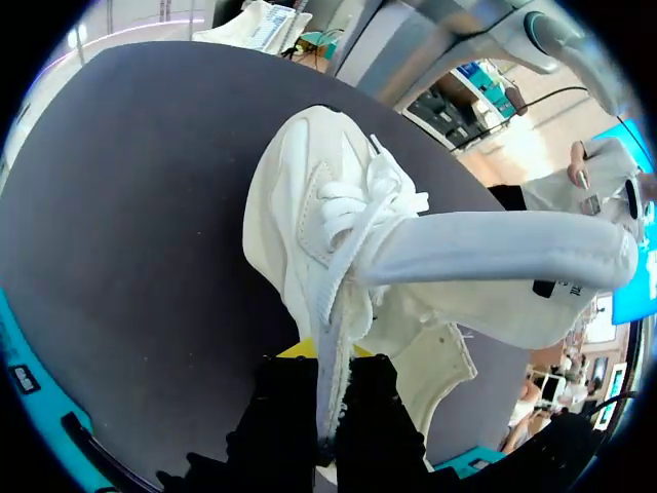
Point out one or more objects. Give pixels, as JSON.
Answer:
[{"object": "pulled-out tongue", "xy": [493, 257]}]

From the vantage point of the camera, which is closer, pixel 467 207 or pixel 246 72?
pixel 246 72

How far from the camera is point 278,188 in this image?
12.1 centimetres

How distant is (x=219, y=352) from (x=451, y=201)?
409 mm

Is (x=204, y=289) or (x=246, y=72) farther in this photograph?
(x=246, y=72)

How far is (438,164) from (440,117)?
159.7 cm

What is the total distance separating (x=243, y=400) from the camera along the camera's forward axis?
169mm

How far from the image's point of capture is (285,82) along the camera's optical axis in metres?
0.27

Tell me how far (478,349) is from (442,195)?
11.46 inches

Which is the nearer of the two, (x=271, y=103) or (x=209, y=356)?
(x=209, y=356)

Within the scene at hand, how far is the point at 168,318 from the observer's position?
16.1cm

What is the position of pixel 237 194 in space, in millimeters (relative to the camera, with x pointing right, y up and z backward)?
(-94, 60, -211)

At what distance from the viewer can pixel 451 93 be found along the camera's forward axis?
1.27 metres

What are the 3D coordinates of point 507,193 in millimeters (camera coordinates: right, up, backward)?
(743, 239, -636)

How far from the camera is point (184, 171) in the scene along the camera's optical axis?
19.3 centimetres

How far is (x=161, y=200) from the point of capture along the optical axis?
0.586 feet

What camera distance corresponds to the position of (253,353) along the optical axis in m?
0.18

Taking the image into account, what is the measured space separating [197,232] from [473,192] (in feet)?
1.65
